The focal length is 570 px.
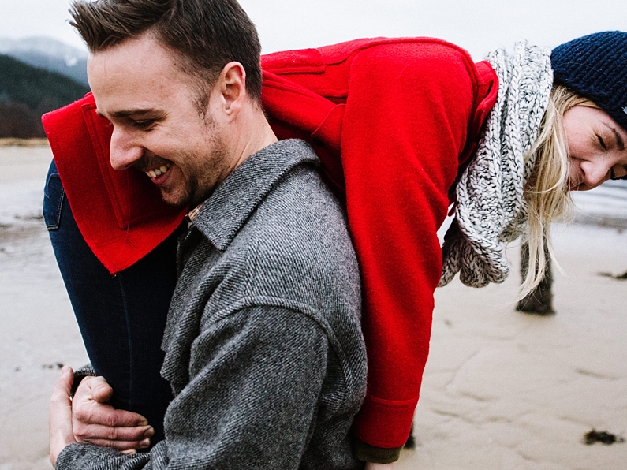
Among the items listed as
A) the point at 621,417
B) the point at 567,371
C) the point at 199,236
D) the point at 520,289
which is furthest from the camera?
the point at 567,371

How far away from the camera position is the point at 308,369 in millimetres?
1143

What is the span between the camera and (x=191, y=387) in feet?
3.68

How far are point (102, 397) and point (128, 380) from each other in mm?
89

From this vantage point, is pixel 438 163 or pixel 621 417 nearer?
pixel 438 163

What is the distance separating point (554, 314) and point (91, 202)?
6213 mm

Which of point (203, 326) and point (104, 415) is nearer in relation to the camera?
point (203, 326)

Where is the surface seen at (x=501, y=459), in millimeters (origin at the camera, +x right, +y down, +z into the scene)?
(1222, 1466, 3777)

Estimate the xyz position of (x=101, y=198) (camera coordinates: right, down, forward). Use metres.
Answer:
(-0.57, -0.10, 1.52)

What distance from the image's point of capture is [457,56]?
168 cm

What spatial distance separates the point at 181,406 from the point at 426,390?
396 centimetres

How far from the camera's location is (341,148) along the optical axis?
158 cm

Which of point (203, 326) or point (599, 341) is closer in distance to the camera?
point (203, 326)

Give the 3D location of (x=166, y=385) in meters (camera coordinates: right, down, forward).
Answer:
(-0.42, 0.43, 1.60)

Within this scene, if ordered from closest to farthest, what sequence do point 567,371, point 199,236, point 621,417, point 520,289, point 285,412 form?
point 285,412
point 199,236
point 520,289
point 621,417
point 567,371

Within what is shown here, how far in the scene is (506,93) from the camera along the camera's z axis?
5.91 feet

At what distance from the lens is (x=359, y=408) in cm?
138

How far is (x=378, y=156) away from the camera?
146 cm

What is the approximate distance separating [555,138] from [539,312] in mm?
5244

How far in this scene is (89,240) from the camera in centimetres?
146

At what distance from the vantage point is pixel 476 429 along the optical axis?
415cm

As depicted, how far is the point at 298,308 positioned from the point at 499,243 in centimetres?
87

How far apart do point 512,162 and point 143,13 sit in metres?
1.07
